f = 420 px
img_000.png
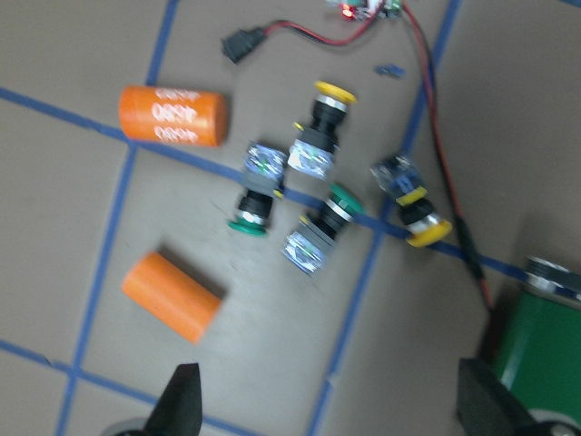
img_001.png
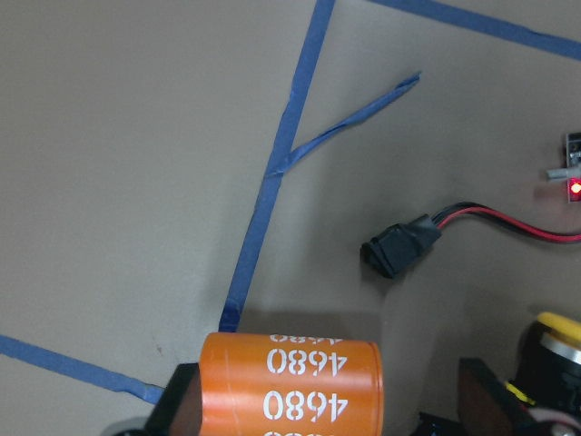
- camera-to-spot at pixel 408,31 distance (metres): 0.226
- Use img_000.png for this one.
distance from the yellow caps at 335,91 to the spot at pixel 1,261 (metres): 0.356
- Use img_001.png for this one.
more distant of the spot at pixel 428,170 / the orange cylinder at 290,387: spot at pixel 428,170
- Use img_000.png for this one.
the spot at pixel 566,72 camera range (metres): 0.362
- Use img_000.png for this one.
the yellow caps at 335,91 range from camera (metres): 0.365
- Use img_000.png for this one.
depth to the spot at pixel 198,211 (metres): 0.391
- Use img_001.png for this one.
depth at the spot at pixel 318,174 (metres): 0.225
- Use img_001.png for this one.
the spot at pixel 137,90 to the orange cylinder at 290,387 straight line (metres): 0.171
